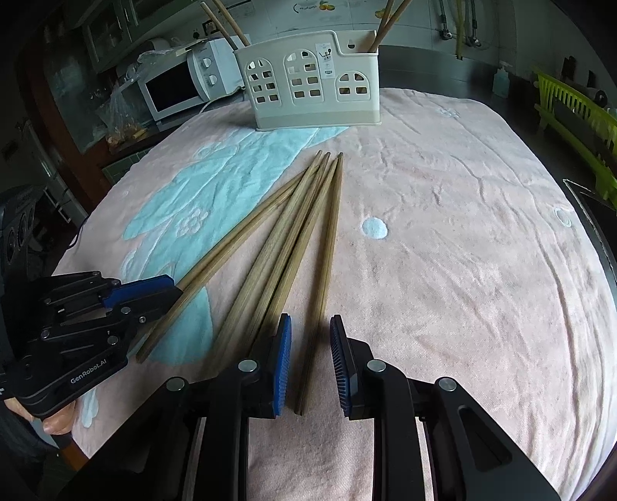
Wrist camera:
When the point at (483,137) and the point at (395,391) are compared by distance to the camera, the closer is the point at (395,391).
Checking the point at (319,374) against the point at (407,190), the one with less depth is the point at (319,374).
The distance of the point at (498,300) from the point at (395,391) is about 113 millimeters.
The range from the camera to the point at (480,286) is 127 millimeters.
The point at (480,286) lies at a distance from the point at (252,396) of about 148 millimeters.
Looking at the point at (252,396) and the point at (498,300), the camera sits closer to the point at (252,396).
Measured in 3D, the distance from the point at (319,374) to the point at (407,190) is 165 millimeters.
